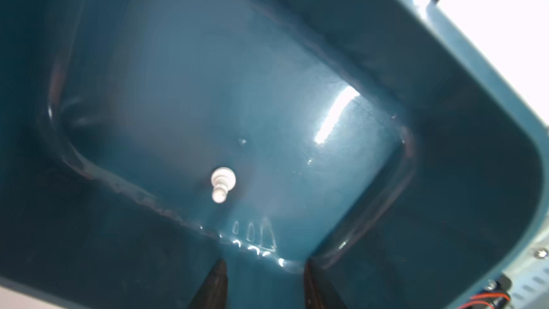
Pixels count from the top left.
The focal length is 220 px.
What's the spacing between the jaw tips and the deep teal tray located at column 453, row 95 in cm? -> 10.4 centimetres
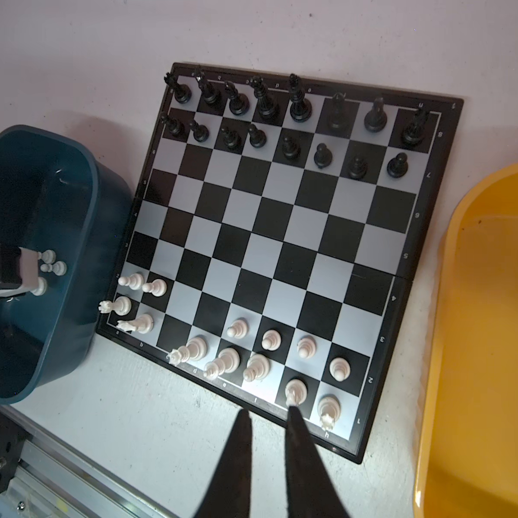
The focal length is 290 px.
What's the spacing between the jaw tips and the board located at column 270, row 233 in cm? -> 18.5 centimetres
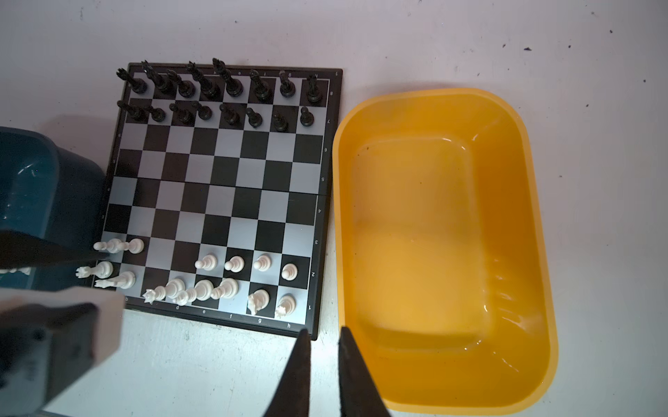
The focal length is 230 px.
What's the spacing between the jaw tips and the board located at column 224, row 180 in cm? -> 22.4 centimetres
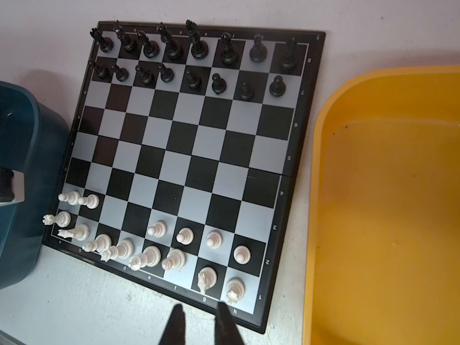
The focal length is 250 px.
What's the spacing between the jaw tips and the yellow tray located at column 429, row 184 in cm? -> 24.9 centimetres
